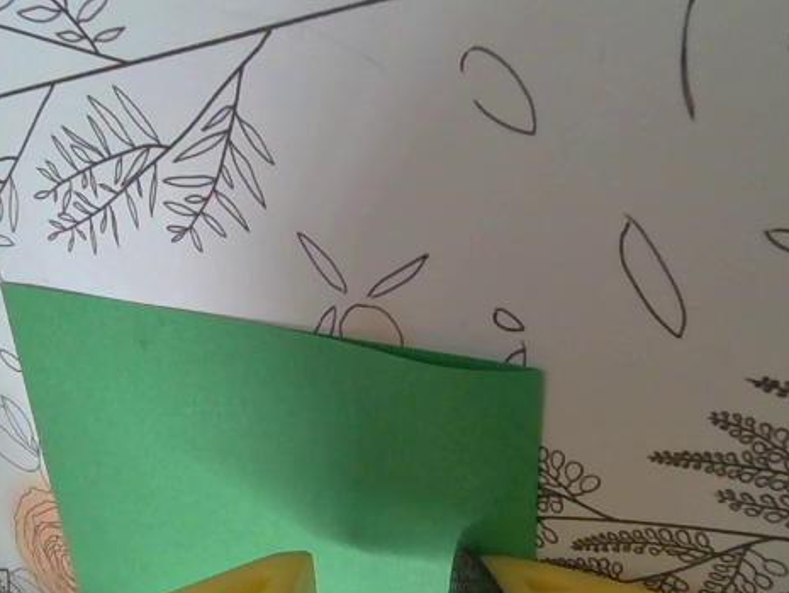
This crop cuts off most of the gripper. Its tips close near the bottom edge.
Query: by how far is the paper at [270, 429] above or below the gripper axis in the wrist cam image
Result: 1.6 centimeters up.
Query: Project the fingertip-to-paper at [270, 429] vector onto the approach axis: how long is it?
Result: About 1.3 centimeters.
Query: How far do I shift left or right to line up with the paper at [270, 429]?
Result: 1.9 centimeters left.
